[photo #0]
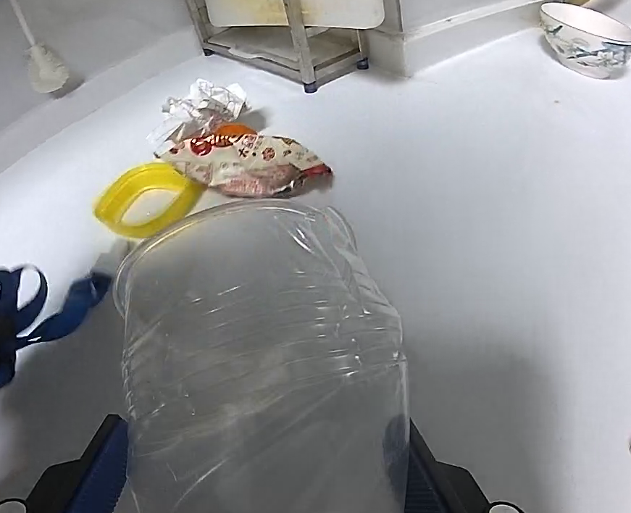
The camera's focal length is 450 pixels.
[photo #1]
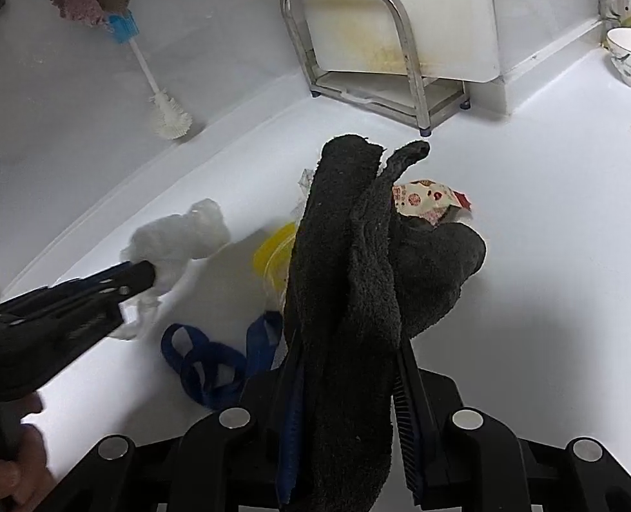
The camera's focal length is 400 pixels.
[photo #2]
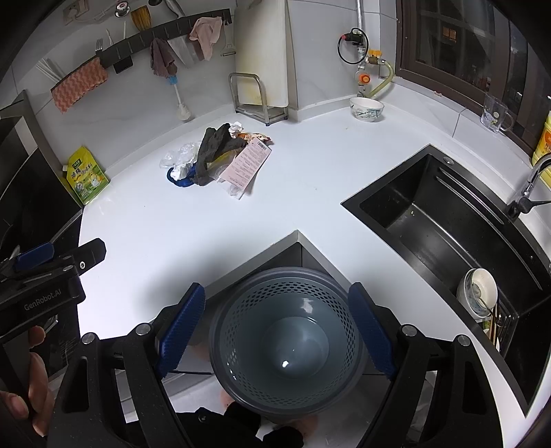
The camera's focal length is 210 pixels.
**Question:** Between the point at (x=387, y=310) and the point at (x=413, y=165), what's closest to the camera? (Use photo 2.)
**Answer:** point at (x=387, y=310)

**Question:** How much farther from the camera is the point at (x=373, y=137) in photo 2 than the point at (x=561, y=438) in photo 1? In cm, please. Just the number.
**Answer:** 32.9

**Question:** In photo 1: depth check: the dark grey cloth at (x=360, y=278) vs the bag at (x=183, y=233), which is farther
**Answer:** bag

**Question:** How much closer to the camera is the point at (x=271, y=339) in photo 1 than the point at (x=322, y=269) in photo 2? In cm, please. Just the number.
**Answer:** 12.6

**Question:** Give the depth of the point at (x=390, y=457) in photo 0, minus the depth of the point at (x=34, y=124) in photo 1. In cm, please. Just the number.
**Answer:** -24.6

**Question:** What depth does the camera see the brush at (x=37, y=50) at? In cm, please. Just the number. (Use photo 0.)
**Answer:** 38.8

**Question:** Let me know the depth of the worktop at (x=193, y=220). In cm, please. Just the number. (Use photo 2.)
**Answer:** 37.8

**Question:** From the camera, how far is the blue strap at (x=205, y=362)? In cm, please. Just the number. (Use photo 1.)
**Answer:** 28.2

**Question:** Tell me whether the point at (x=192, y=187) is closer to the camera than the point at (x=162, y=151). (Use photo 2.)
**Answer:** yep

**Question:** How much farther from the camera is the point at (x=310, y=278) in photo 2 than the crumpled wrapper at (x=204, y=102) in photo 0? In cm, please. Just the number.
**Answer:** 5.9

